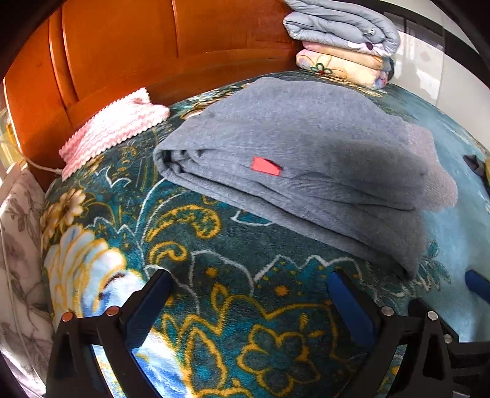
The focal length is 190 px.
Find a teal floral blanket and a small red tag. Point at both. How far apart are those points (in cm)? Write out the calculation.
Teal floral blanket: pixel (214, 275), depth ≈ 11.2 cm
Small red tag: pixel (265, 167), depth ≈ 12.3 cm
Difference in the image plane ≈ 7.8 cm
Depth difference = 12.3 − 11.2 = 1.1 cm
Distance = √(difference in the image plane² + depth difference²) = √(7.8² + 1.1²) = 7.9 cm
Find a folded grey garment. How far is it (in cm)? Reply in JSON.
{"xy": [306, 153], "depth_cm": 10.5}
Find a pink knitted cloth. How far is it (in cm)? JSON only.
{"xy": [113, 129], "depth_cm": 25.0}
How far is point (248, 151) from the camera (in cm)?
12.2
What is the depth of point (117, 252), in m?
0.120
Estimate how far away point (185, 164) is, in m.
0.165
